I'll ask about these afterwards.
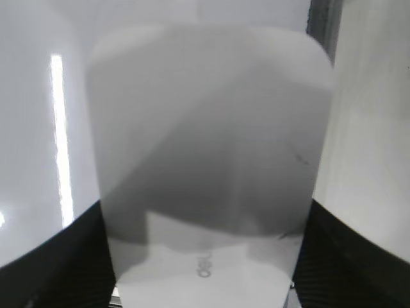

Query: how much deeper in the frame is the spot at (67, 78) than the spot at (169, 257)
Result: 12.9 centimetres
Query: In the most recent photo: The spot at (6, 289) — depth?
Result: 6.1 centimetres
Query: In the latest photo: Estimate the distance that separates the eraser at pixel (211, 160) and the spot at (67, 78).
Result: 17.7 centimetres
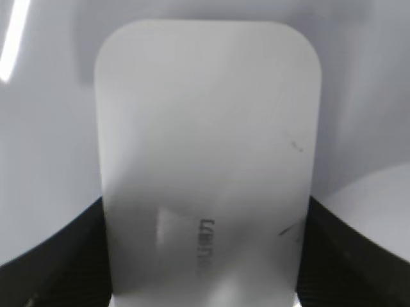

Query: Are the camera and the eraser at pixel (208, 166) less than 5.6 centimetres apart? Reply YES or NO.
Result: NO
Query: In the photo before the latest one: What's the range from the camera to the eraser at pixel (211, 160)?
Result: 8.6 centimetres
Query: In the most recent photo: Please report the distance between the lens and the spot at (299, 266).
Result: 10.0 centimetres
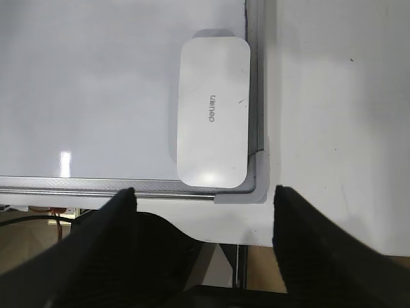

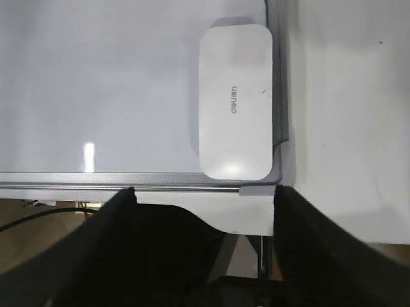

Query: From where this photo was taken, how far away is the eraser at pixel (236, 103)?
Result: 25.3 centimetres
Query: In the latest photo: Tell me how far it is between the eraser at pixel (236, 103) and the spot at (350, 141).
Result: 11.0 centimetres
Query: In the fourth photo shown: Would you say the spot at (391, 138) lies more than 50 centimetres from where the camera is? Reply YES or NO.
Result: NO
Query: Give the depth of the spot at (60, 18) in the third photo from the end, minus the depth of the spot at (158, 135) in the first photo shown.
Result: 2.8 centimetres
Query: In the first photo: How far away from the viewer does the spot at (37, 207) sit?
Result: 25.7 centimetres
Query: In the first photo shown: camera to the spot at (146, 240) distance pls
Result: 9.3 centimetres
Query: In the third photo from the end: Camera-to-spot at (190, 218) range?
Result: 9.1 centimetres
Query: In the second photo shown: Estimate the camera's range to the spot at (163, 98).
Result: 8.5 centimetres
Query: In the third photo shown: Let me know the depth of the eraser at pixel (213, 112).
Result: 26.2 centimetres
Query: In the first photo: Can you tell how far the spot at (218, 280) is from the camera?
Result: 9.7 centimetres
